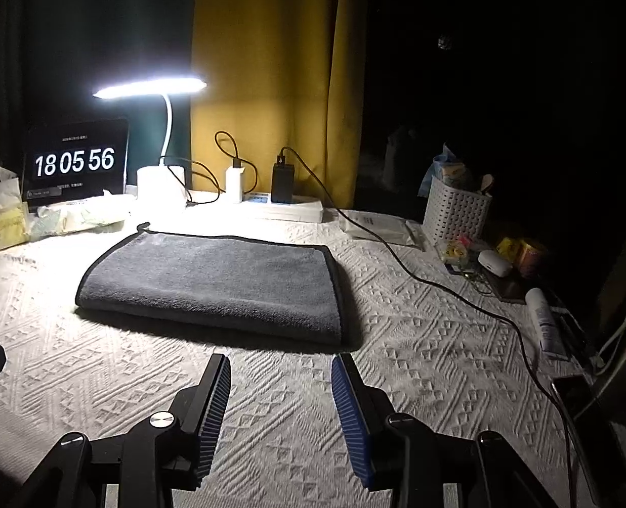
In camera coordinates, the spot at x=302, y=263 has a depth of 41 centimetres.
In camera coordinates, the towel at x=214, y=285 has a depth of 34 centimetres.
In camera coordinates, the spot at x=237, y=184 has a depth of 52 centimetres.
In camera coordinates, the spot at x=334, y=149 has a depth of 55 centimetres.
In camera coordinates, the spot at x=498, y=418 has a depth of 23 centimetres.
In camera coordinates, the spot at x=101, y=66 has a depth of 45 centimetres.
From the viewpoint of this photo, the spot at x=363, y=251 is 48 centimetres away.
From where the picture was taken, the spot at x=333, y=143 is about 55 centimetres away.
